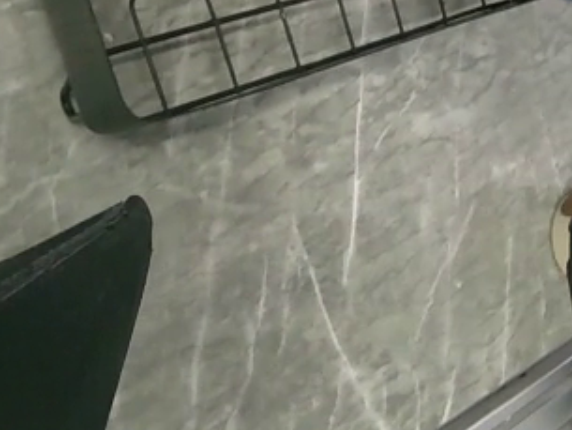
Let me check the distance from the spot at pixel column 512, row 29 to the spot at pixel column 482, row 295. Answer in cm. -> Close to 17.7 cm.
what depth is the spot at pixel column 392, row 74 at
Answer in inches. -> 16.4 in from the camera.
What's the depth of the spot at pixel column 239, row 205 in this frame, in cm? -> The depth is 36.9 cm.
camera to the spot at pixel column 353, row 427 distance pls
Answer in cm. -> The depth is 40.7 cm.
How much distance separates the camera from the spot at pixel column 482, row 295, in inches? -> Close to 17.9 in.
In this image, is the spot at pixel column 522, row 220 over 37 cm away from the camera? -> Yes.
